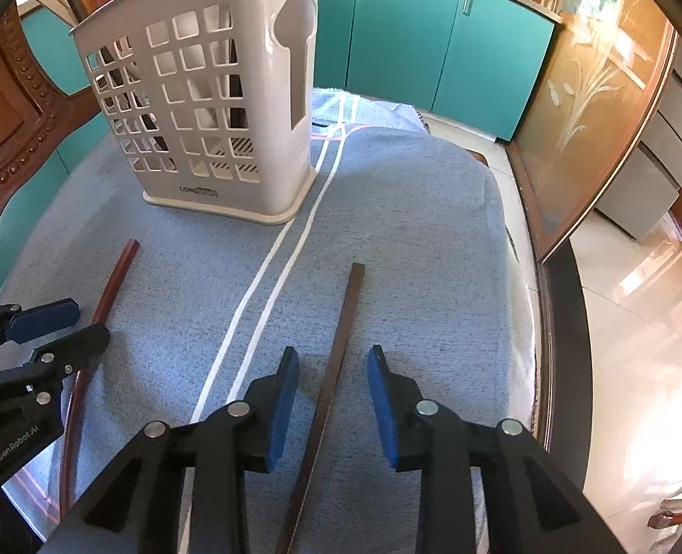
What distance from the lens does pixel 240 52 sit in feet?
0.280

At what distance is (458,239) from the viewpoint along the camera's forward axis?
0.162 metres

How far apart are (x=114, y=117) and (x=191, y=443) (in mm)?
187

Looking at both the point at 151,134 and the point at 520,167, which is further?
the point at 520,167

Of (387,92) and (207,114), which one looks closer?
(207,114)

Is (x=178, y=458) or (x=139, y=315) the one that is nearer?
(x=178, y=458)

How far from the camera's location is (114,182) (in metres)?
0.187

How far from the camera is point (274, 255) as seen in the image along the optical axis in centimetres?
15.8

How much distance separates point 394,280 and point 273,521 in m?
0.133

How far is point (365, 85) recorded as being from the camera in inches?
45.91

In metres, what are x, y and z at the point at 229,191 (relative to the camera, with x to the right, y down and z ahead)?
(-0.067, -0.052, 0.160)

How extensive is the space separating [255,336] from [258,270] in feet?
0.127

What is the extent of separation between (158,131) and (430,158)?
18.0 cm

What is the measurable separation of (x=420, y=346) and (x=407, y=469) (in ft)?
0.236

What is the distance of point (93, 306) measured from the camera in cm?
12.9

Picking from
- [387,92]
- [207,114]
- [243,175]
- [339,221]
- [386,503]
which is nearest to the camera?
[386,503]

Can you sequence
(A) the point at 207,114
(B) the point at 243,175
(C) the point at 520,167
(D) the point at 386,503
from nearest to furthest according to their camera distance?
1. (D) the point at 386,503
2. (A) the point at 207,114
3. (B) the point at 243,175
4. (C) the point at 520,167

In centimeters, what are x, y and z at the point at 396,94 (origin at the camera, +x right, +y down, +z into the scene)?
(27.2, -88.1, 116.5)

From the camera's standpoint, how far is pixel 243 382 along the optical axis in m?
0.119

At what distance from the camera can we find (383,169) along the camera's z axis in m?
0.188

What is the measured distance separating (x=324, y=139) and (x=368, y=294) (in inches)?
5.73

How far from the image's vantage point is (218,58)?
0.292 ft

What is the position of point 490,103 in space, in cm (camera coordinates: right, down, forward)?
(71.1, -82.1, 103.7)
